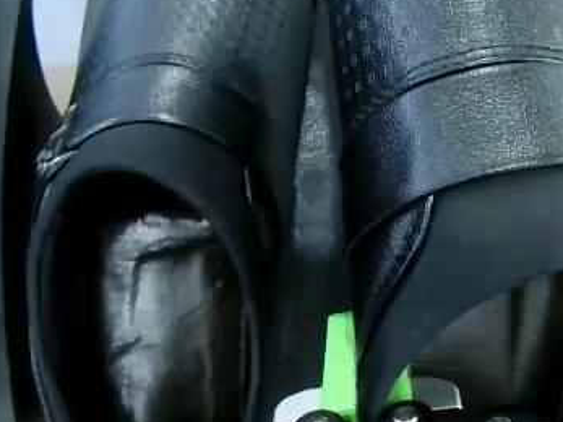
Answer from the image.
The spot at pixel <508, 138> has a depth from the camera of 0.092 m.
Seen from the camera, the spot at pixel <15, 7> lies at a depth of 0.235 m.
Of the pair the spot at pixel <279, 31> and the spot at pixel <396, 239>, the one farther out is the spot at pixel <279, 31>.
